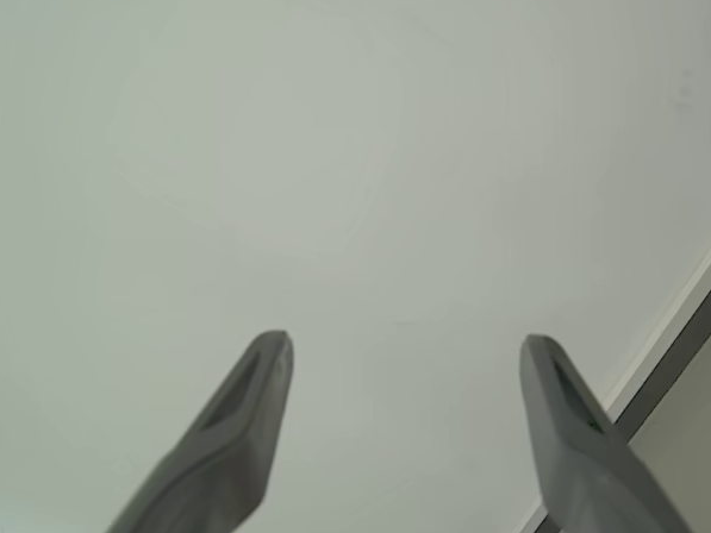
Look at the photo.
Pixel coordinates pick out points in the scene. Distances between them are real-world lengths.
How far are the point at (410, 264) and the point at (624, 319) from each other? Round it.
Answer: 28 centimeters
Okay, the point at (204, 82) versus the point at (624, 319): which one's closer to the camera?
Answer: The point at (204, 82)
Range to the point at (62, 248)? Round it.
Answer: 69 centimeters
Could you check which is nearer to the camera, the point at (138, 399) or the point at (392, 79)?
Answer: The point at (392, 79)
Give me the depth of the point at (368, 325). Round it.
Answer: 72 centimeters
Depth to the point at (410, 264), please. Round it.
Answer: 68 centimeters
